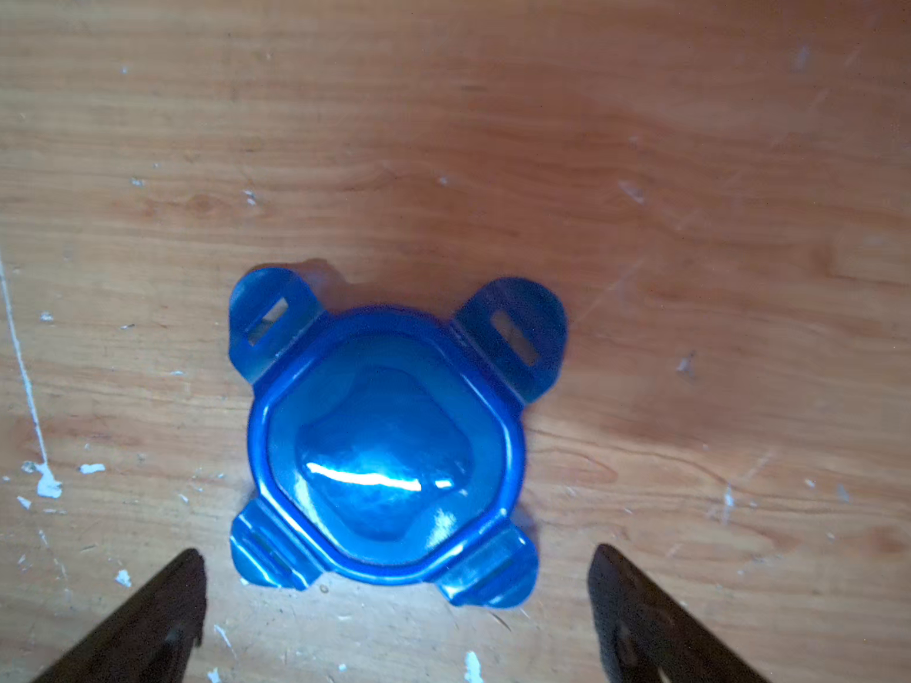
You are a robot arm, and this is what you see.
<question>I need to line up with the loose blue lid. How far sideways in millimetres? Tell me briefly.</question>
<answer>5 mm to the left, more or less.</answer>
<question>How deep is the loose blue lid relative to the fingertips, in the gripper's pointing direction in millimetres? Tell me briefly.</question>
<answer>Around 30 mm forward.</answer>
